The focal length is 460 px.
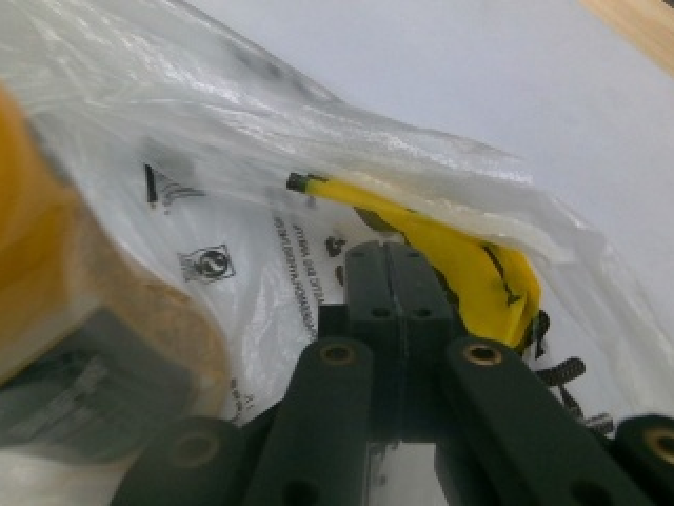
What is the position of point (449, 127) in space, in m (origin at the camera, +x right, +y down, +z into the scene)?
(0.055, -0.061, 0.221)

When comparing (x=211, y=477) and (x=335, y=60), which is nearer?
(x=211, y=477)

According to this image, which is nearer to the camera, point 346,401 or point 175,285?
point 346,401

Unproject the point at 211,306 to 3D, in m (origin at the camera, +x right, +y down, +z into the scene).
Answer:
(-0.048, 0.020, 0.174)

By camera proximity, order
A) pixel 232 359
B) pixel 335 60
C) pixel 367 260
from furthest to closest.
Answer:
1. pixel 335 60
2. pixel 232 359
3. pixel 367 260

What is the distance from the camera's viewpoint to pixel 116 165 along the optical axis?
0.200m

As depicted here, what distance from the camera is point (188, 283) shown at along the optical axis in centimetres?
17.9

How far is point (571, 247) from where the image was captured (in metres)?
0.187

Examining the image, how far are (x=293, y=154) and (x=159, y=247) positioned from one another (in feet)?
0.222

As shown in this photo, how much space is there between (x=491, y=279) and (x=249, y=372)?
8.9 cm

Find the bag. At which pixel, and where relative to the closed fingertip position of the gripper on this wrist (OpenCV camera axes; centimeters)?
(211, 135), offset (-6.5, -5.8, 8.8)

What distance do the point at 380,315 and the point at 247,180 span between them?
0.129 metres

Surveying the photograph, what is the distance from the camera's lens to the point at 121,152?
20.3cm

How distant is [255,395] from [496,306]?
3.39 inches

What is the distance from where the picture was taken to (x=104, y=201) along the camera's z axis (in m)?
0.192

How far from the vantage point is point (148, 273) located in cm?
17.7

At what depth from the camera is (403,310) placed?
84 mm

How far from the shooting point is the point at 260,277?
0.593 ft
